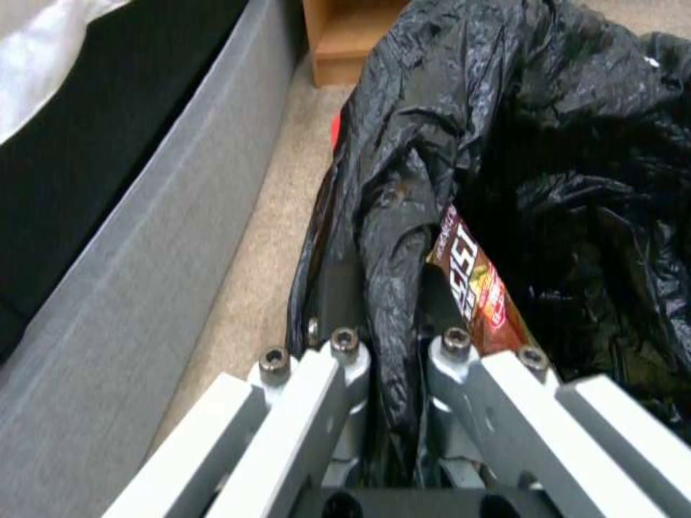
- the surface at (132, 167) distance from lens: 17.4 inches
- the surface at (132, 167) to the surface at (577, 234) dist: 18.8 inches
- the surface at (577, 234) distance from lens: 7.3 inches
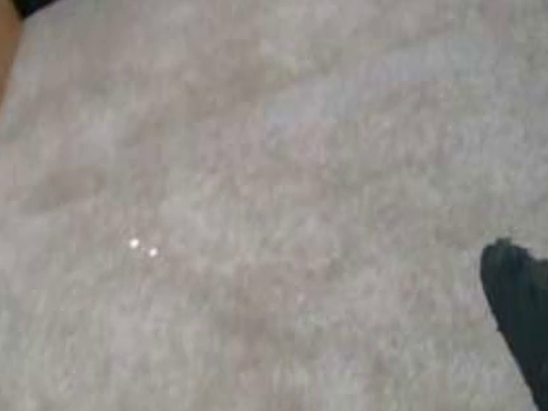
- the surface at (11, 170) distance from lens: 31.8 inches
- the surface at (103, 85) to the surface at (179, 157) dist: 7.9 inches
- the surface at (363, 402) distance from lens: 19.2 inches
